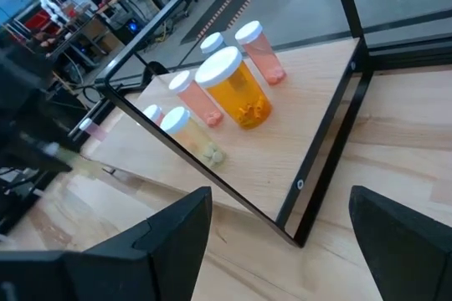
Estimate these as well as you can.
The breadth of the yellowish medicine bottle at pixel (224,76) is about 3.8 centimetres.
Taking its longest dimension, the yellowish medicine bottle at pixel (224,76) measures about 7.4 centimetres.
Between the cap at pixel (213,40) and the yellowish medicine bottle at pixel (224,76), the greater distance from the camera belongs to the cap.
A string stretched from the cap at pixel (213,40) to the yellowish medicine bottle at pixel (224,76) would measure 8.0 centimetres.
